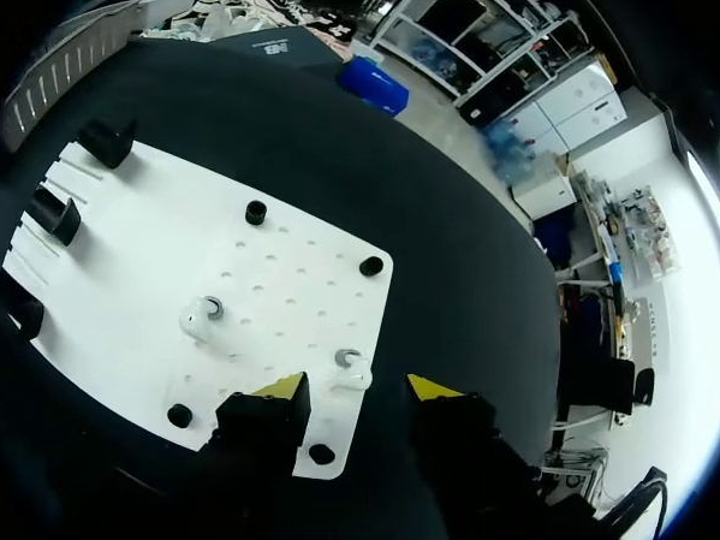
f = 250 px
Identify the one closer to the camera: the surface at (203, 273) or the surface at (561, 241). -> The surface at (203, 273).
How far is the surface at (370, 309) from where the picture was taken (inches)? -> Approximately 6.4 inches.
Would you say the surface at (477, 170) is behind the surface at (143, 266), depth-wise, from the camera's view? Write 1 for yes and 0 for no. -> 1
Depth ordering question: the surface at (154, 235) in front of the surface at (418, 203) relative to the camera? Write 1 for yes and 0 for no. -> 1
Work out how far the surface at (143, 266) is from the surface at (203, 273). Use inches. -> Approximately 1.5 inches.
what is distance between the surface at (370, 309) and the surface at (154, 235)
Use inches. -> Approximately 5.7 inches.
